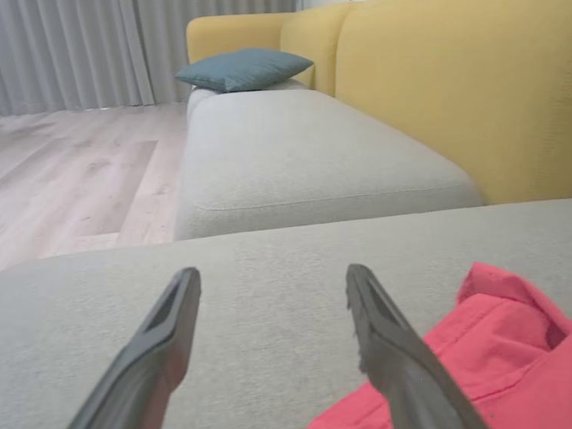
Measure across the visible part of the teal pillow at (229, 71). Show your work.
True size ≈ 65.7 cm
Opposite edges: (176, 77), (312, 62)
Size in the image = √((312 − 176)² + (77 − 62)²) = 137 px
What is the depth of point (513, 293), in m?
0.254
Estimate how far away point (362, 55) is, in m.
1.267
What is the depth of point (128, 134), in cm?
251.3
